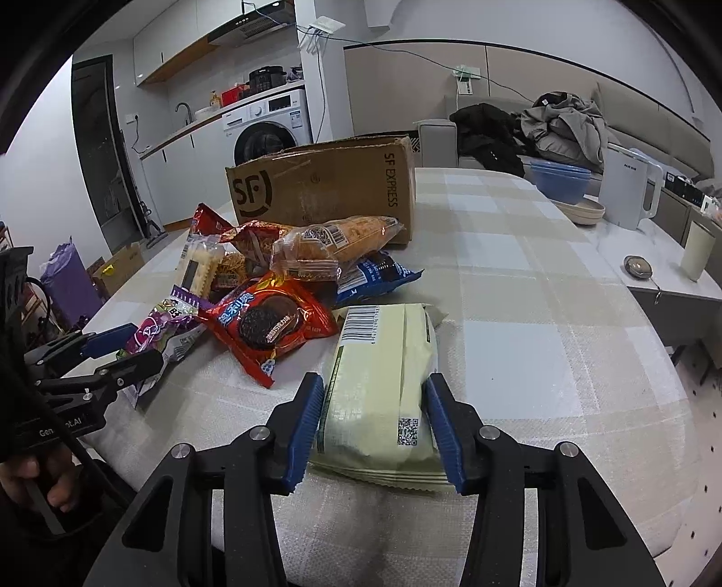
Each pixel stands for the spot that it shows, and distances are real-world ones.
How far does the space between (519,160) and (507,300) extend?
4.937 ft

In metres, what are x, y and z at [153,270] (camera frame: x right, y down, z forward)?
(-0.360, -0.070, 0.343)

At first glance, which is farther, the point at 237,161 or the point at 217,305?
the point at 237,161

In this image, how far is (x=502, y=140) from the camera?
133.0cm

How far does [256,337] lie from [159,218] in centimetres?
333.3

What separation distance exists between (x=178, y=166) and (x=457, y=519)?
2.960 m

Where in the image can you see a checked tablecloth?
(518, 280)

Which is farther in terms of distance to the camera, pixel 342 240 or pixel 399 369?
pixel 342 240

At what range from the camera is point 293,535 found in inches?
3.98

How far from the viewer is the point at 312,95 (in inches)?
55.25

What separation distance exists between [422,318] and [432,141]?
61.77 inches

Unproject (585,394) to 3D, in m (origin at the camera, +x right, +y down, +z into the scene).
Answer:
(0.143, 0.055, 0.141)

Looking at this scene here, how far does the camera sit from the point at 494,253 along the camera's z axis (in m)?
0.283

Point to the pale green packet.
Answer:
(384, 379)

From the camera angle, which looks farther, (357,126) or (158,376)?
(357,126)

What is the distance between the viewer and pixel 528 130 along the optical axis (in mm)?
1354

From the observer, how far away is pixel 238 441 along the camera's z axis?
0.228 feet

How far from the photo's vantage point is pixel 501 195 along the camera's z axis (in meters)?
0.442

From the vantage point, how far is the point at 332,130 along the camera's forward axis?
1.608 metres
